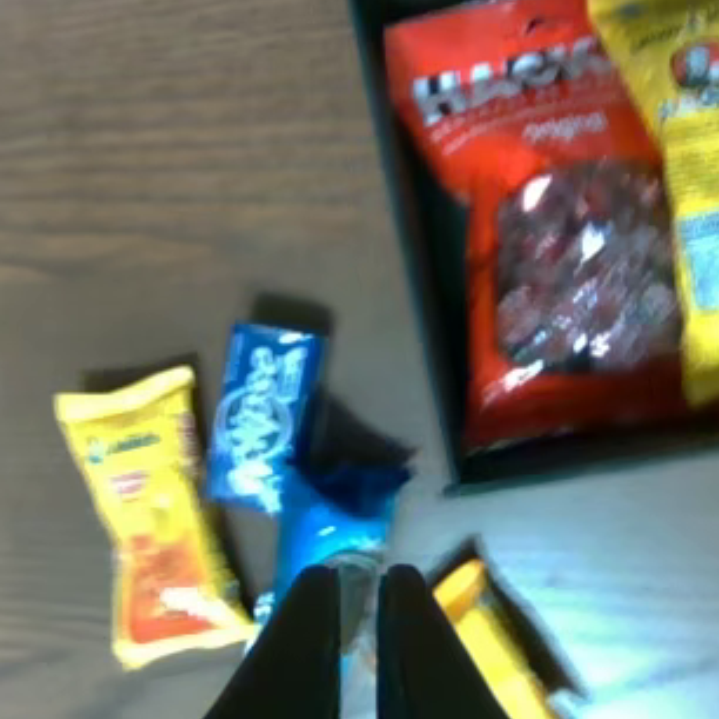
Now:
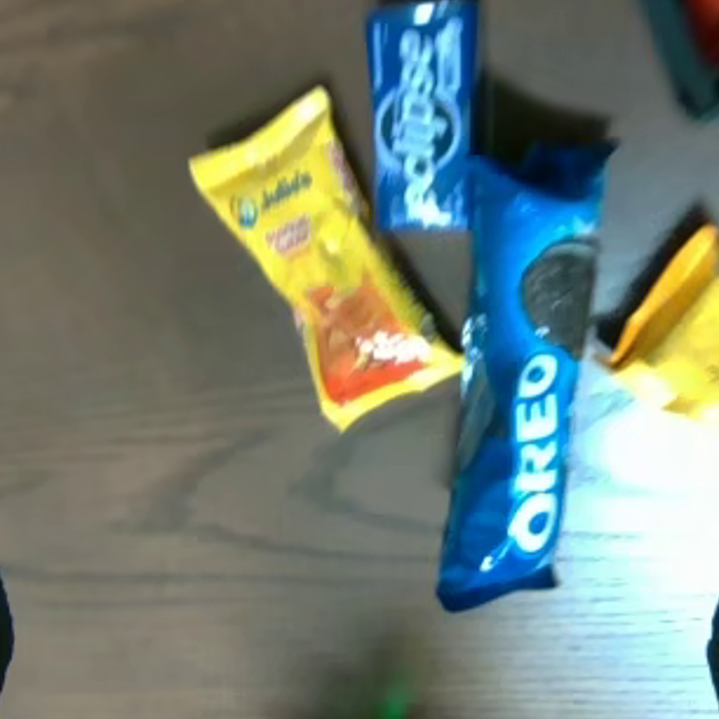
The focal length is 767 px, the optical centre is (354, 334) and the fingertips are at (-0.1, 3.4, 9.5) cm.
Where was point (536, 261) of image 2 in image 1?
[321, 564]
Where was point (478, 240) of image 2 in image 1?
[281, 531]
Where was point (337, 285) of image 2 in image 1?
[158, 536]
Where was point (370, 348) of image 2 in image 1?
[172, 600]
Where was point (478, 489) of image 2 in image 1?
out of view
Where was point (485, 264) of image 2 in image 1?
[281, 554]
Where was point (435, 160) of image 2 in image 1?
[264, 452]
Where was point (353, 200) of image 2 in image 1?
[191, 466]
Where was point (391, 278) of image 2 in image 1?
[207, 540]
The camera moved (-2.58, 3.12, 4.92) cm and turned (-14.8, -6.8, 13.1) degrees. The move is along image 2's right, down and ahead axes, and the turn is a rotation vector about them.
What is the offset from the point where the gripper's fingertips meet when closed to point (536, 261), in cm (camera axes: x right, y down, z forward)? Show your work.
Same point in image 1: (321, 564)
Lens distortion: small
With the camera's turn undone = (321, 564) rotated by (14.8, 6.8, -13.1) degrees = (440, 353)
Parallax in x = 440 - 536 = -96 px
Pixels from centre = 440 - 354 = 86 px
Depth = (focal length · move right - pixels from centre · move ahead) / parallax = (767 · (-2.58) - 86 · 4.92) / (-96) = (-1978.86 - 423.12) / (-96) = -2401.98 / (-96) = 25.0 cm
Right of the camera = (x - centre x) · depth / focal length = (536 - 354) · 25.0 / 767 = 5.9 cm
Down from the camera = (y - centre y) · depth / focal length = (261 - 334) · 25.0 / 767 = -2.4 cm
From the fingertips = (right, down, depth) - fingertips = (5.9, -2.4, 25.0) - (-0.1, 3.4, 9.5) = (6.0, -5.8, 15.5) cm
Between the fingers? no
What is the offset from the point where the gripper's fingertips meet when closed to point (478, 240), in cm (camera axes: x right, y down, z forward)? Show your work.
Same point in image 1: (281, 531)
Lens distortion: small
With the camera's turn undone = (281, 531) rotated by (14.8, 6.8, -13.1) degrees = (396, 331)
Parallax in y = 331 - 240 = 91 px
Pixels from centre = 331 - 334 = -3 px
Depth = (focal length · move down - pixels from centre · move ahead) / parallax = (767 · 3.12 - (-3) · 4.92) / 91 = (2393.04 - (-14.76)) / 91 = 2407.8 / 91 = 26.5 cm
Right of the camera = (x - centre x) · depth / focal length = (478 - 354) · 26.5 / 767 = 4.3 cm
Down from the camera = (y - centre y) · depth / focal length = (240 - 334) · 26.5 / 767 = -3.2 cm
From the fingertips = (right, down, depth) - fingertips = (4.3, -3.2, 26.5) - (-0.1, 3.4, 9.5) = (4.4, -6.6, 17.0) cm
Between the fingers? no
